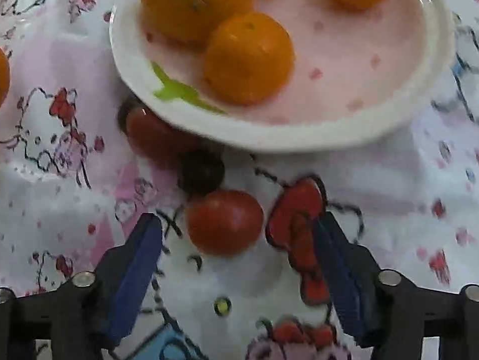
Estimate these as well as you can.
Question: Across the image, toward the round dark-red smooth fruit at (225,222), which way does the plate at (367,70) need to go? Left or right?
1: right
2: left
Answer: 2

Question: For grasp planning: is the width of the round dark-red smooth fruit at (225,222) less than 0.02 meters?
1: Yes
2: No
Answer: 2

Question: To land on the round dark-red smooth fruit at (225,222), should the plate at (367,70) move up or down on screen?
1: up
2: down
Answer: 2

